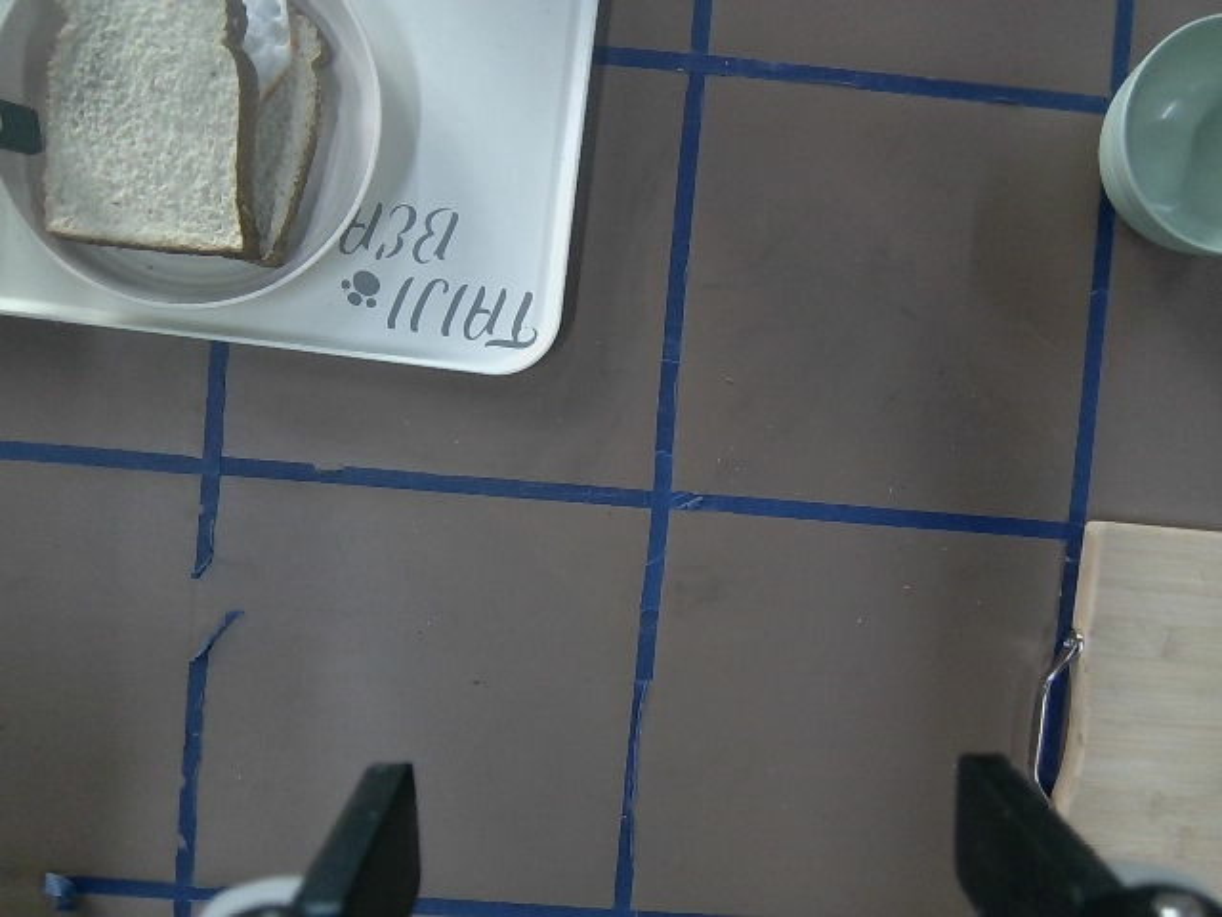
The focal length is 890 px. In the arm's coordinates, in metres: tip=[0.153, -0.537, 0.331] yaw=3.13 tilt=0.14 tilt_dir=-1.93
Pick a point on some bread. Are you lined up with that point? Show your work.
Bread: pixel (149, 77)
Going straight down, the gripper lands at: (612, 573)
Gap right in the picture ≈ -0.223 m
Gap up in the picture ≈ 0.252 m
Picture right, in the arm's axes = (cos(yaw), sin(yaw)) = (cos(3.13), sin(3.13)) = (-1.000, 0.012)
Picture up, in the arm's axes = (-sin(yaw), cos(yaw)) = (-0.012, -1.000)
Move = gap right × picture right + gap up × picture up = -0.223 × (-1.000, 0.012) + 0.252 × (-0.012, -1.000) = (0.220, -0.255) m
Goal = tip + move = (0.153, -0.537) + (0.220, -0.255) = (0.373, -0.792) m
Distance to move = √(0.220² + (-0.255)²) = 0.337 m
Lined up (within 0.02 m)? 0.337 ≥ 0.02, so no
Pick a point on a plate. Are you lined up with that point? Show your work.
Plate: pixel (184, 281)
Going straight down, the gripper lands at: (612, 573)
Gap right in the picture ≈ -0.226 m
Gap up in the picture ≈ 0.161 m
Picture right, in the arm's axes = (cos(yaw), sin(yaw)) = (cos(3.13), sin(3.13)) = (-1.000, 0.012)
Picture up, in the arm's axes = (-sin(yaw), cos(yaw)) = (-0.012, -1.000)
Move = gap right × picture right + gap up × picture up = -0.226 × (-1.000, 0.012) + 0.161 × (-0.012, -1.000) = (0.224, -0.164) m
Goal = tip + move = (0.153, -0.537) + (0.224, -0.164) = (0.377, -0.701) m
Distance to move = √(0.224² + (-0.164)²) = 0.278 m
Lined up (within 0.02 m)? 0.278 ≥ 0.02, so no
